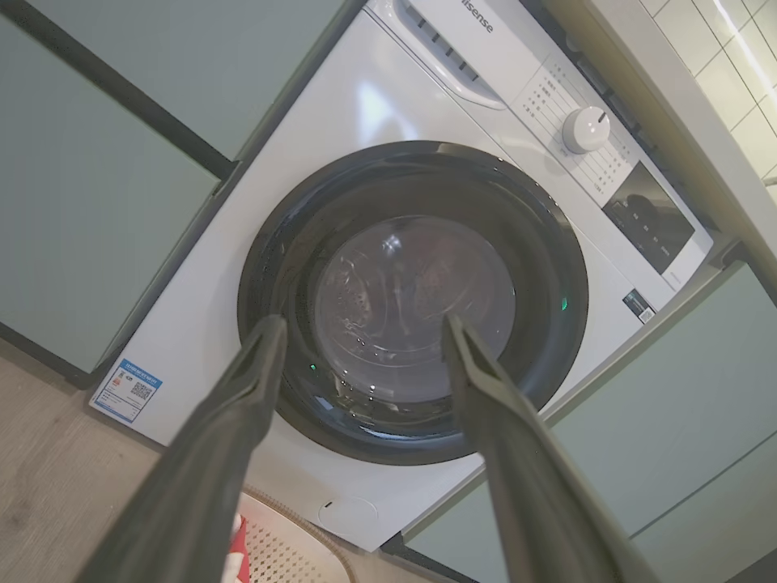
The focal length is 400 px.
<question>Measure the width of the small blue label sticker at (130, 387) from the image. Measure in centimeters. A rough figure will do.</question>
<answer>7 cm.</answer>
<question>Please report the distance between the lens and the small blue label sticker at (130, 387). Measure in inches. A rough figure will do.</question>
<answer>25 in.</answer>
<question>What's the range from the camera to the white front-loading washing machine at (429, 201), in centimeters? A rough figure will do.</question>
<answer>53 cm.</answer>
